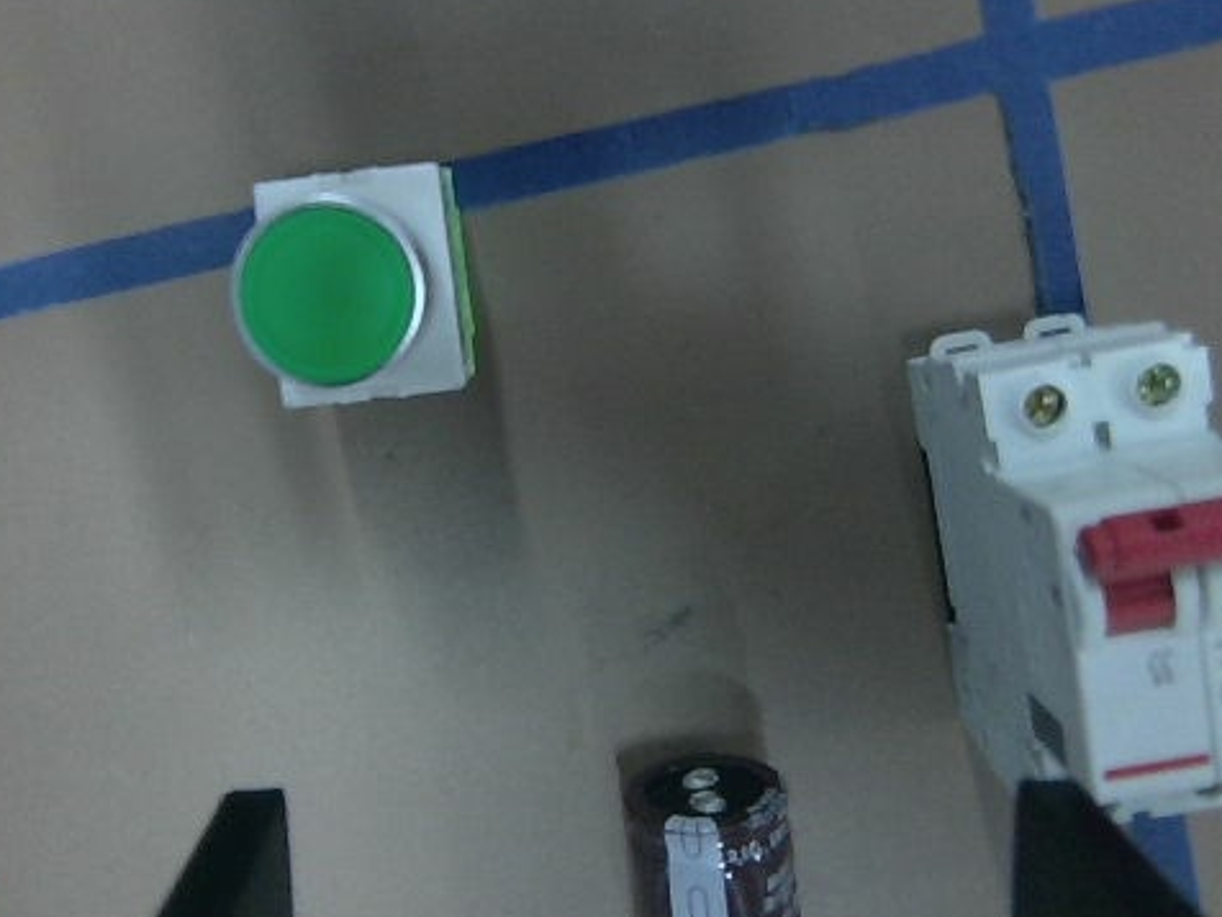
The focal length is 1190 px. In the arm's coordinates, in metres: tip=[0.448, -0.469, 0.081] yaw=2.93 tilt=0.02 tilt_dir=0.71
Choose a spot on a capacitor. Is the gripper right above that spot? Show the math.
Capacitor: at (717, 877)
Spot straight below the gripper: (615, 628)
Error right in the image ≈ 0.017 m
Error up in the image ≈ -0.036 m
Image right, in the arm's axes = (cos(yaw), sin(yaw)) = (cos(2.93), sin(2.93)) = (-0.978, 0.210)
Image up, in the arm's axes = (-sin(yaw), cos(yaw)) = (-0.210, -0.978)
Move = error right * image right + error up * image up = 0.017 * (-0.978, 0.210) + (-0.036) * (-0.210, -0.978) = (-0.009, 0.039) m
New position = tip + move = (0.448, -0.469) + (-0.009, 0.039) = (0.439, -0.430) m
Distance to move = sqrt((-0.009)^2 + 0.039^2) = 0.040 m
Lined up (within 0.02 m)? 0.040 >= 0.02, so no
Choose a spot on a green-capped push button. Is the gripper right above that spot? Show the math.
Green-capped push button: at (340, 288)
Spot straight below the gripper: (615, 628)
Error right in the image ≈ -0.042 m
Error up in the image ≈ 0.070 m
Image right, in the arm's axes = (cos(yaw), sin(yaw)) = (cos(2.93), sin(2.93)) = (-0.978, 0.210)
Image up, in the arm's axes = (-sin(yaw), cos(yaw)) = (-0.210, -0.978)
Move = error right * image right + error up * image up = -0.042 * (-0.978, 0.210) + 0.070 * (-0.210, -0.978) = (0.026, -0.077) m
New position = tip + move = (0.448, -0.469) + (0.026, -0.077) = (0.474, -0.546) m
Distance to move = sqrt(0.026^2 + (-0.077)^2) = 0.081 m
Lined up (within 0.02 m)? 0.081 >= 0.02, so no
